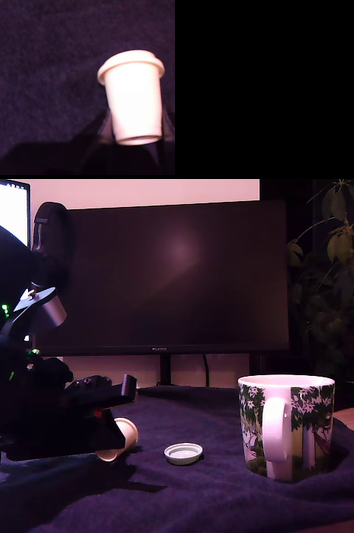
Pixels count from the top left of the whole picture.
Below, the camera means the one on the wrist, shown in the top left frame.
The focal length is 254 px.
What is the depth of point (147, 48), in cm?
17.7
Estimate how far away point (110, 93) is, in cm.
12.4
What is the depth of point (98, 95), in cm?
14.8
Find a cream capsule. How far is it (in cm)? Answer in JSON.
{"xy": [132, 98], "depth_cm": 11.6}
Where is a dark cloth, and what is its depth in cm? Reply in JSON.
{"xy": [28, 8], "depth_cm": 17.9}
